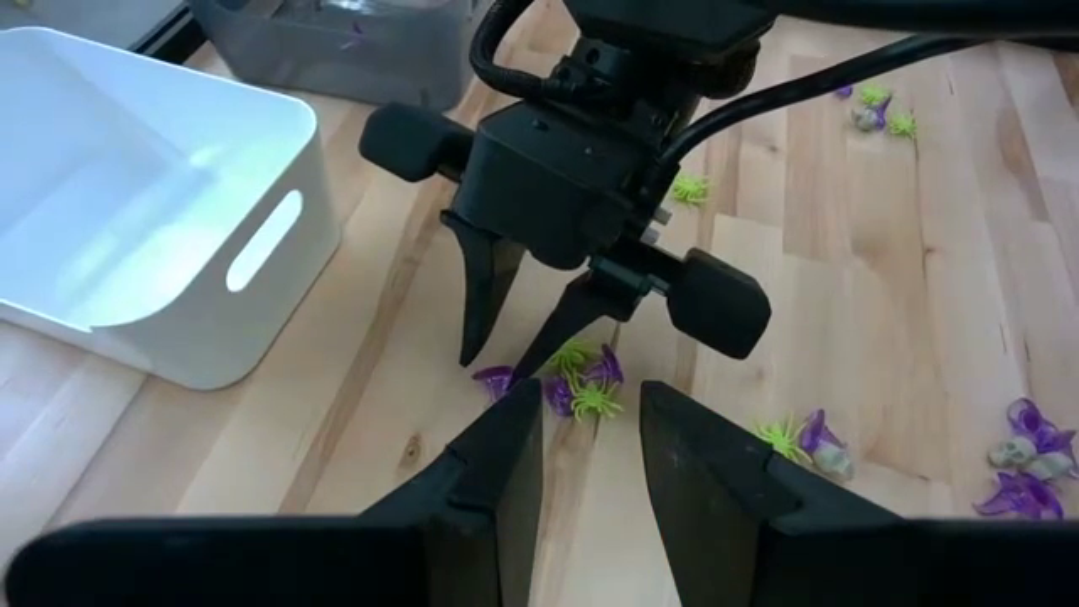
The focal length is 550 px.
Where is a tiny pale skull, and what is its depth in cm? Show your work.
Location: (1017, 449)
Opposite edges: (990, 463), (1032, 445)
Size in the image = sqrt((1032 - 990)^2 + (463 - 445)^2) = 46 px
Actual size: about 2.4 cm
Distance from the camera = focal length * actual size / size in the image = 550 * 2.4 / 46 = 28.7 cm
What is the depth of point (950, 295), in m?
0.324
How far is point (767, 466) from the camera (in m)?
0.070
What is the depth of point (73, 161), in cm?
32.8
